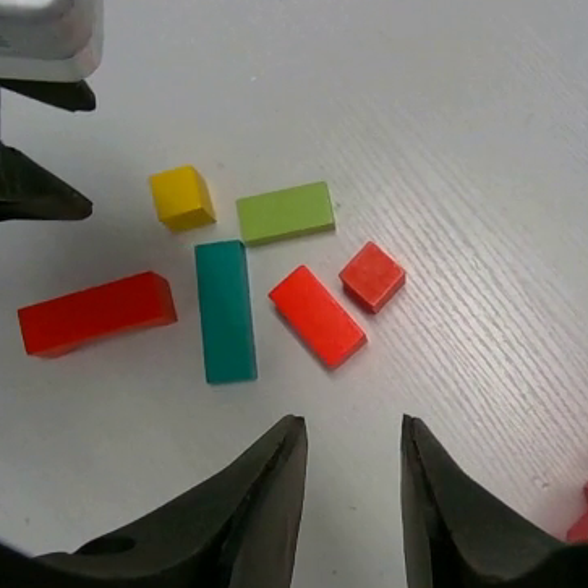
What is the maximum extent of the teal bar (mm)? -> 74 mm
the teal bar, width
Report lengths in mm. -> 26 mm
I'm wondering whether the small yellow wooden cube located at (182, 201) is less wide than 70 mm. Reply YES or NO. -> YES
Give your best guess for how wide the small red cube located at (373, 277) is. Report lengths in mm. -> 28 mm
